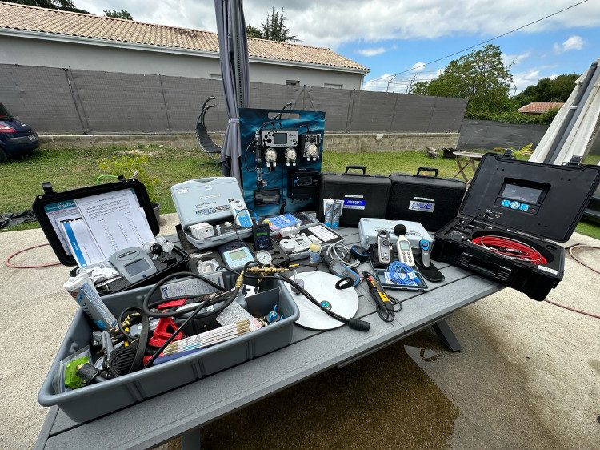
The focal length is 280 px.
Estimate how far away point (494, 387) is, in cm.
102.0
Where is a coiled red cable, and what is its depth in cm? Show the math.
Location: (510, 248)
Opposite edges: (474, 239), (546, 261)
Size in pixels = √((546 - 474)² + (261 - 239)²) = 75 px
Actual size ≈ 26.4 cm
Distance from the camera = focal length × actual size / size in pixels = 280 × 26.4 / 75 = 98.6 cm
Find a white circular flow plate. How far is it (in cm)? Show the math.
Location: (323, 294)
Opposite edges: (286, 287), (355, 311)
Size in pixels = √((355 - 286)² + (311 - 287)²) = 73 px
Actual size ≈ 20.8 cm
Distance from the camera = focal length × actual size / size in pixels = 280 × 20.8 / 73 = 79.8 cm
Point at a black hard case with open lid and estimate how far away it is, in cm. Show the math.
Location: (104, 189)
Opposite edges: (38, 195), (187, 271)
Size in pixels = √((187 - 38)² + (271 - 195)²) = 167 px
Actual size ≈ 46.9 cm
Distance from the camera = focal length × actual size / size in pixels = 280 × 46.9 / 167 = 78.6 cm
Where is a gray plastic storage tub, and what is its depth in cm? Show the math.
Location: (172, 369)
Opposite edges: (38, 395), (299, 314)
Size in pixels = √((299 - 38)² + (395 - 314)²) = 273 px
Actual size ≈ 55.1 cm
Distance from the camera = focal length × actual size / size in pixels = 280 × 55.1 / 273 = 56.5 cm
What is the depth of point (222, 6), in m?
1.315
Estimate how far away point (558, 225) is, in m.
0.959
